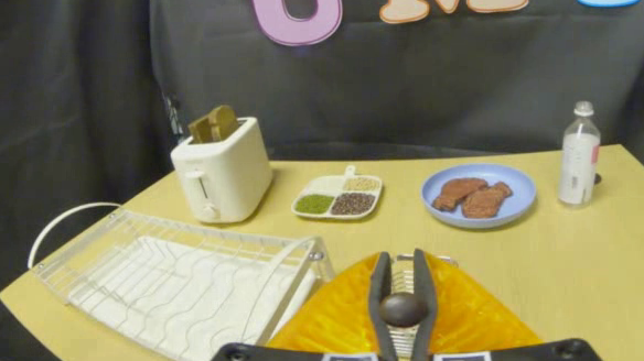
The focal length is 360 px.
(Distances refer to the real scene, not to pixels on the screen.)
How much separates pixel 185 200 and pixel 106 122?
0.439 meters

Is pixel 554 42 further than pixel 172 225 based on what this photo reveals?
Yes

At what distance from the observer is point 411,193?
659 millimetres

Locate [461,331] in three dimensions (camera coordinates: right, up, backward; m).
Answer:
(0.036, -0.051, -0.089)

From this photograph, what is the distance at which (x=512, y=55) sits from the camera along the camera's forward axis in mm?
682

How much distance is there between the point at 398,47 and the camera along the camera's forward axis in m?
0.773

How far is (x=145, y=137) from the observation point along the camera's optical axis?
108.4 centimetres

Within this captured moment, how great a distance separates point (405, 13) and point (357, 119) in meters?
0.329

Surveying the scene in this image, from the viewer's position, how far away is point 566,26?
1.946ft

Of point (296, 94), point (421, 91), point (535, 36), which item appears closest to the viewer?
point (535, 36)

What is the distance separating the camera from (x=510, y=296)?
0.395 m

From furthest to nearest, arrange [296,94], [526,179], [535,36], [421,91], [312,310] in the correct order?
[296,94] > [421,91] > [535,36] > [526,179] > [312,310]

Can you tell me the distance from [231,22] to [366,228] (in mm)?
727

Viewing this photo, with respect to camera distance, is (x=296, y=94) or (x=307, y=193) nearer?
(x=307, y=193)

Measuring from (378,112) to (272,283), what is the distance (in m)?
0.572

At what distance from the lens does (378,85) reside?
0.842 meters

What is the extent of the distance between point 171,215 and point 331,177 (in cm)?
38.1

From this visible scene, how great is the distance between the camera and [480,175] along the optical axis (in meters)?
0.636

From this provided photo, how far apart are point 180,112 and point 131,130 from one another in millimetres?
184

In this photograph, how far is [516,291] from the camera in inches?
15.66

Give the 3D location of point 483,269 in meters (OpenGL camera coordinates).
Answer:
(0.212, -0.149, -0.451)

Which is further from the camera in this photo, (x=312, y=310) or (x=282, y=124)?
(x=282, y=124)

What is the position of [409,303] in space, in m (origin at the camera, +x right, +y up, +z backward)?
(0.025, -0.045, -0.104)
